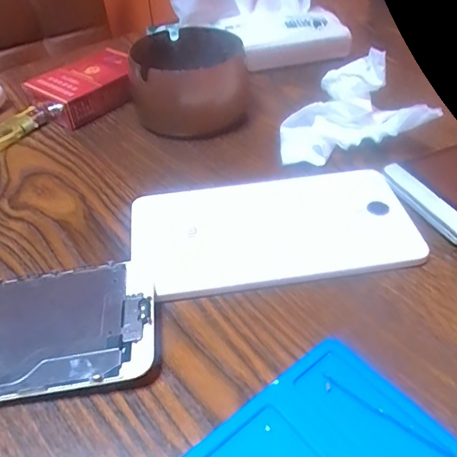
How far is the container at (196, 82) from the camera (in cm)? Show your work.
Edges: (129, 82), (249, 82)
True size ~ 9.0 cm
Size in the image = 249 - 129 = 120 px
Focal length ~ 460 px
Distance = focal length * true size / size in the image = 460 * 9.0 / 120 = 34.5 cm
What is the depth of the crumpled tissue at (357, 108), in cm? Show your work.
Edges: (285, 165), (419, 104)
True size ~ 10.0 cm
Size in the image = sqrt((419 - 285)**2 + (165 - 104)**2) = 147 px
Distance = focal length * true size / size in the image = 460 * 10.0 / 147 = 31.3 cm
